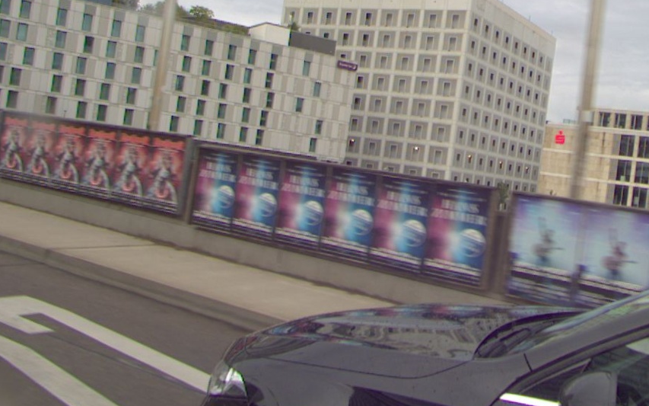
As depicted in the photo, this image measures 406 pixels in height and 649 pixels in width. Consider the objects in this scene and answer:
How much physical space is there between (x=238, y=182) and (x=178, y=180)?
0.94 m

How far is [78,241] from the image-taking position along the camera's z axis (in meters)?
8.89

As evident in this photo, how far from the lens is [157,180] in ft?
30.3

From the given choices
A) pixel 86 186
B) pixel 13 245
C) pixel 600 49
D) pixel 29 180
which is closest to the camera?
pixel 600 49

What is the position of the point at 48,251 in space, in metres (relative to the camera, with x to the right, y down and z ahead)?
(-2.70, 0.44, 8.04)

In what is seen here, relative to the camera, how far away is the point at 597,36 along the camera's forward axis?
21.1 ft

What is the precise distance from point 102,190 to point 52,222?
0.79m

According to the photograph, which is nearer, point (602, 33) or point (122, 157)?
point (602, 33)

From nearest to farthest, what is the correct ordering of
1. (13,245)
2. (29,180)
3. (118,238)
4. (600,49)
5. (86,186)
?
(600,49)
(13,245)
(118,238)
(86,186)
(29,180)

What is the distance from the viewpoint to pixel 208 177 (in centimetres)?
876

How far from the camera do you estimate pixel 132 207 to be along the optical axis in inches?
378

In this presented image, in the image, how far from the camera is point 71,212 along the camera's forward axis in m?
10.4

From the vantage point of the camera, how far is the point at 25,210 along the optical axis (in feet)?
35.7

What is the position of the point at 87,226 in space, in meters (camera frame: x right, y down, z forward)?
(-2.91, 0.26, 9.98)

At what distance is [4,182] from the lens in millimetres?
11352

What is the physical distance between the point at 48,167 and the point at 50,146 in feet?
0.92

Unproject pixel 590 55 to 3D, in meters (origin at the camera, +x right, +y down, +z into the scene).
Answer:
(2.40, -1.27, 6.45)

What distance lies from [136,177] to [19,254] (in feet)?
5.65

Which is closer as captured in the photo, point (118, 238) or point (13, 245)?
point (13, 245)

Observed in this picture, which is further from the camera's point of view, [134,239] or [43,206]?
[43,206]

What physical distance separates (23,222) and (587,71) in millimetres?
6993

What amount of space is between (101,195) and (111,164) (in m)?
0.39

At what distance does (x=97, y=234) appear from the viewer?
9.58 metres
